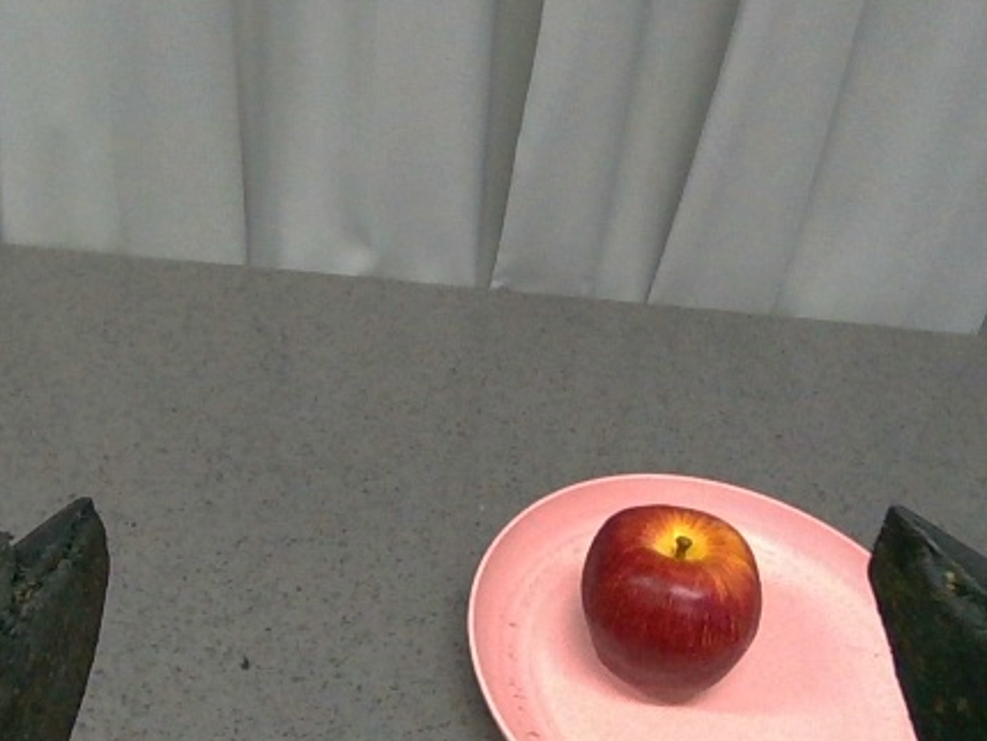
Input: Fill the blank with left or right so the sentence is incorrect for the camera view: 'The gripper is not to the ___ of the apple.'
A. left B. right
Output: A
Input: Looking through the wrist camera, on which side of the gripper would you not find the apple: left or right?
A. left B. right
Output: A
